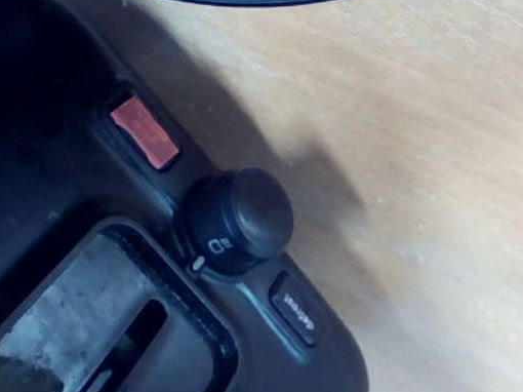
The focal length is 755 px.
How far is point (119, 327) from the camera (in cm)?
21.8
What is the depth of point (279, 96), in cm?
28.5
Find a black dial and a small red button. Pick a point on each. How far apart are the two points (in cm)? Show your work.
Black dial: pixel (238, 219), depth ≈ 23.9 cm
Small red button: pixel (145, 130), depth ≈ 24.4 cm
Difference in the image plane ≈ 4.2 cm
Depth difference = 24.4 - 23.9 = 0.5 cm
Straight-line distance = √(difference in the image plane² + depth difference²) = √(4.2² + 0.5²) = 4.2 cm
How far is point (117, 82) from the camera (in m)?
0.246
